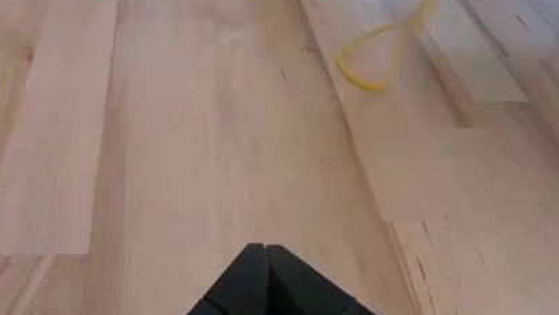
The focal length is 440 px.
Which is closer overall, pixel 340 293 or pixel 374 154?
pixel 340 293

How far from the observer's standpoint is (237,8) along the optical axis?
1.084 feet

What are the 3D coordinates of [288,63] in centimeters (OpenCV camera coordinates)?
(0.5, -6.1, 29.6)

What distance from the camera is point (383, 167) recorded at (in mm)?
248

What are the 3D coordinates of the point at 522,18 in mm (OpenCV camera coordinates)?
(200, -114, 397)

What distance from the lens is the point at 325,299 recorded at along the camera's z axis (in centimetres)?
7.4

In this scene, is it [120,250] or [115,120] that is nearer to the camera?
[120,250]

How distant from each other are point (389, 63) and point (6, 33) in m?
0.253

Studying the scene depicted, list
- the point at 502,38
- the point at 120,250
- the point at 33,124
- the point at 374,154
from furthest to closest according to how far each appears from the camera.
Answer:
the point at 502,38, the point at 374,154, the point at 33,124, the point at 120,250

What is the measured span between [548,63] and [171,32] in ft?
0.910

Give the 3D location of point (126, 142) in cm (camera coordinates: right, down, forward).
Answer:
(-8.0, -0.8, 22.5)

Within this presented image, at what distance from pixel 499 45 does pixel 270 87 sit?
7.70 inches

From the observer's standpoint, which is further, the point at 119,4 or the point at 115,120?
the point at 119,4

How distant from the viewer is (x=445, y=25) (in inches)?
14.42

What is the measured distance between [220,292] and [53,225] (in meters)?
0.142

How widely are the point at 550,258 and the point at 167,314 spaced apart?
186 millimetres

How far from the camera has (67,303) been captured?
16.3cm

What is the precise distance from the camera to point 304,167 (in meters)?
0.237

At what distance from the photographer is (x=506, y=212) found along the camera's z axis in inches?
9.56

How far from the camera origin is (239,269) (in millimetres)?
87

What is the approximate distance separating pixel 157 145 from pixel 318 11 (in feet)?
0.604

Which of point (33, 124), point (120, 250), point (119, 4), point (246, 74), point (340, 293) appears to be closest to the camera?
point (340, 293)

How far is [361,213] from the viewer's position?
22.3 cm
